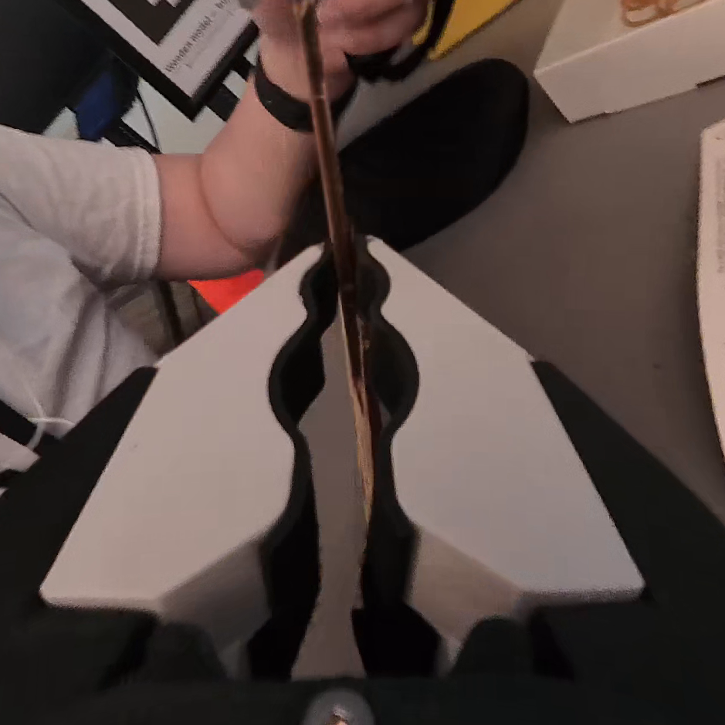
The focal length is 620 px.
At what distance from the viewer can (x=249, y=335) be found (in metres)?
0.101

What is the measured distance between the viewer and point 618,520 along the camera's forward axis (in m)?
0.075

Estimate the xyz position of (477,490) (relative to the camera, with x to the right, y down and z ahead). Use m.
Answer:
(0.014, 0.015, 0.077)

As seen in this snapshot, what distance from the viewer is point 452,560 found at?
2.77 inches

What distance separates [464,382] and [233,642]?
0.149 ft

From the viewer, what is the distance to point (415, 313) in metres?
0.106

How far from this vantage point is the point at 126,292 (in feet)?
5.263

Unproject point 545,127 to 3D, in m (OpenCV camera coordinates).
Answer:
(0.091, -0.118, 0.300)

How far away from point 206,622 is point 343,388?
0.760 feet

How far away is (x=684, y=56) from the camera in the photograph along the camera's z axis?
0.754 ft

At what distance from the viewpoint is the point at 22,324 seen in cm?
39.0

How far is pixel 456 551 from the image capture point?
7.1 centimetres

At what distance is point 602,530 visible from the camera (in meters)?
0.073

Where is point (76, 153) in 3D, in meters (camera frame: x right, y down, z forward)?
(-0.211, -0.156, 0.438)
